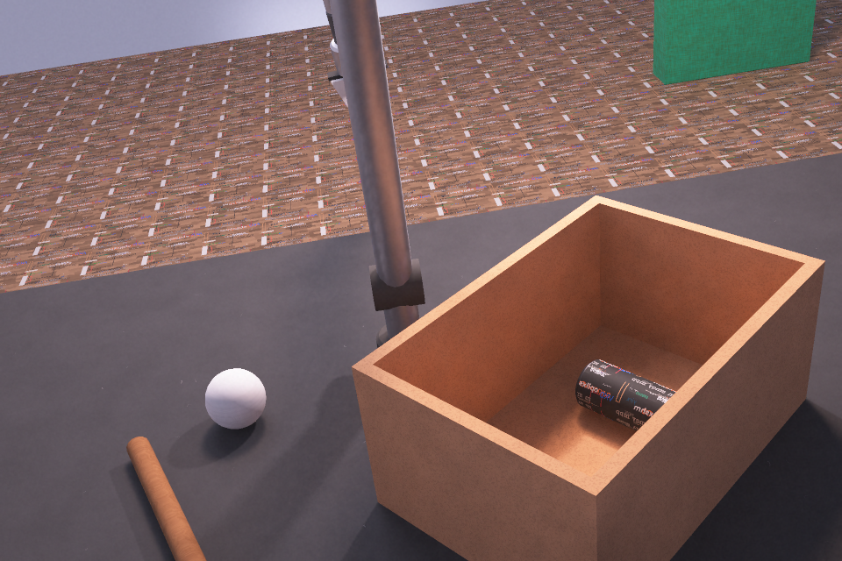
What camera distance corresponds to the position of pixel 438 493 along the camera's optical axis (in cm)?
82.1

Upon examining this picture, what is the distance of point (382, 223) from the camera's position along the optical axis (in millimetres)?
963

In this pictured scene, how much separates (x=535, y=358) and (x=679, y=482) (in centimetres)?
28.0

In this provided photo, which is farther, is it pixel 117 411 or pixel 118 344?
pixel 118 344

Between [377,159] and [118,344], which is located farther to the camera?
[118,344]

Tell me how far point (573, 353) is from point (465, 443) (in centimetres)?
35.5

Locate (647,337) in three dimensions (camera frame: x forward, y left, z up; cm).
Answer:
(107.0, -26.2, -6.5)

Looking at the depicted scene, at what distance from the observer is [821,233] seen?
1.236 metres

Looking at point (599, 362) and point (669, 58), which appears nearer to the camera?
point (599, 362)

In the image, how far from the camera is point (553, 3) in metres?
4.987

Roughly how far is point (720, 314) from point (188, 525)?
58.5cm

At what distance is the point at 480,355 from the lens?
37.21 inches

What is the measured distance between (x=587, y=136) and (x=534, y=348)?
8.581ft

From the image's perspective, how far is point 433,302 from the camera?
3.946 feet

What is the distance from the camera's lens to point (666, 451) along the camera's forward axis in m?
0.734

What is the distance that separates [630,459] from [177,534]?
0.442 meters

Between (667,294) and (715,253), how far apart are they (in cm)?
8.8

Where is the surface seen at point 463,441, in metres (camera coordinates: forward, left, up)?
(0.752, -0.035, -0.131)

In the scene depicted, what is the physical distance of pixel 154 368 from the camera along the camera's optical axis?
115.1cm

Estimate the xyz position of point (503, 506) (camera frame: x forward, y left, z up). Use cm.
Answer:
(75.6, -6.8, -18.5)

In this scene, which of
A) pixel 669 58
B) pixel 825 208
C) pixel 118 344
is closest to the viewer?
pixel 118 344

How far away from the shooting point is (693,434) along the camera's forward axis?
0.765 m

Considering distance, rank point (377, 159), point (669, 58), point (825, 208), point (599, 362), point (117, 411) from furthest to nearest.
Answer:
point (669, 58) > point (825, 208) > point (117, 411) > point (599, 362) > point (377, 159)
